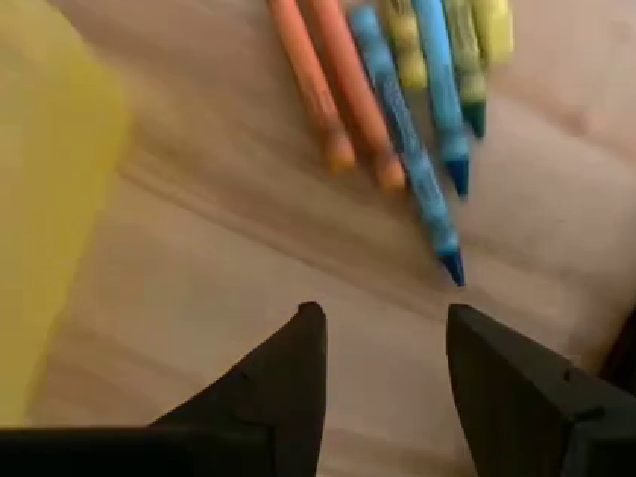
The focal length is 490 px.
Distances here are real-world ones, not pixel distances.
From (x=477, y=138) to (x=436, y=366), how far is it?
7.8 cm

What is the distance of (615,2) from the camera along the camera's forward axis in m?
0.150

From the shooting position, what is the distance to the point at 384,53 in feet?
0.487

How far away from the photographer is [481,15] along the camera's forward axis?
5.82 inches

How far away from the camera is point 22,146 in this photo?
159mm

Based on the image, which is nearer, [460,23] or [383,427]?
[460,23]

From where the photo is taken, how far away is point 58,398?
6.70 inches

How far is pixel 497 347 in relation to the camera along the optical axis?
79 millimetres

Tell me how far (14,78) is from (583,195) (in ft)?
0.609

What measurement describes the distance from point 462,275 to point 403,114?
0.056m

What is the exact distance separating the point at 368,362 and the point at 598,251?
88 millimetres

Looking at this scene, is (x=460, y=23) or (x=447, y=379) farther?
(x=447, y=379)

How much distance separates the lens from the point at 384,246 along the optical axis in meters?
0.163

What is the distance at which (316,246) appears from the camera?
16.3cm

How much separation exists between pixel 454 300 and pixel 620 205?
0.064 m

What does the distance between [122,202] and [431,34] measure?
4.35 inches

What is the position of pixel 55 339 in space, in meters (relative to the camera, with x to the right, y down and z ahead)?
(-0.087, 0.033, 0.167)

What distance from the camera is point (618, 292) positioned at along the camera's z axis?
0.164 meters

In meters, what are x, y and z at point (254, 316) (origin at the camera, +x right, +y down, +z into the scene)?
(-0.021, 0.026, 0.166)

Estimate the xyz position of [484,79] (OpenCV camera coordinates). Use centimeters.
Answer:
(5.4, -5.1, 15.5)
